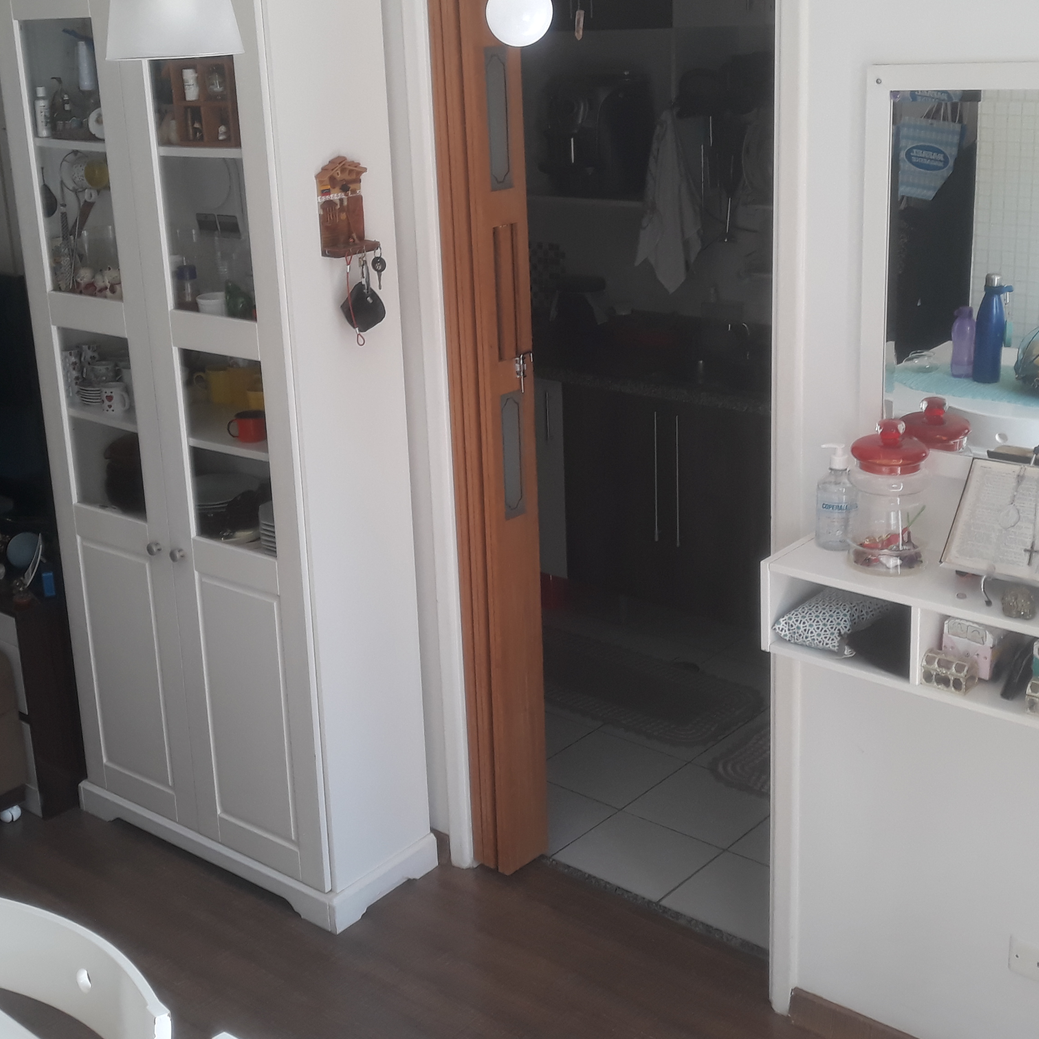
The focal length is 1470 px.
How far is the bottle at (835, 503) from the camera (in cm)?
254.7
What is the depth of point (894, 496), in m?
2.383
